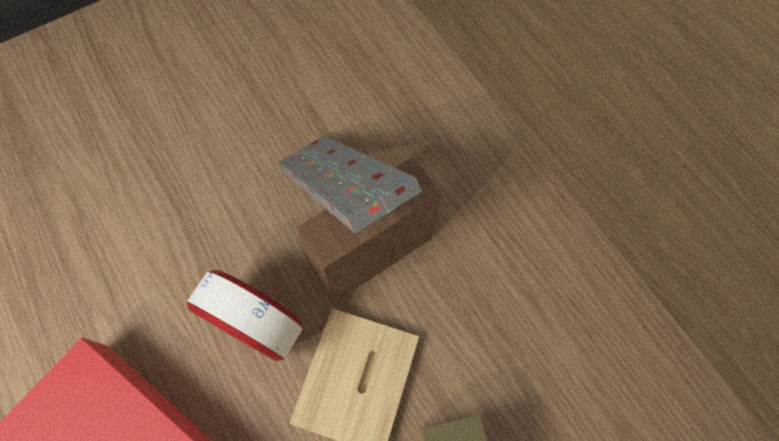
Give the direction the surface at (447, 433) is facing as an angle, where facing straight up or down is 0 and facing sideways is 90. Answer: approx. 0°
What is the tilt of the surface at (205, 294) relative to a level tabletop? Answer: approx. 32°
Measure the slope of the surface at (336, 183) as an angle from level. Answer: approx. 46°
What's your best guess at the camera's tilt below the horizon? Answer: approx. 68°
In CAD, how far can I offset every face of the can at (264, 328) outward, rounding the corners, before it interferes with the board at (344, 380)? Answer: approx. 2 cm
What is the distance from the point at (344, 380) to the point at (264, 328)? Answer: approx. 9 cm
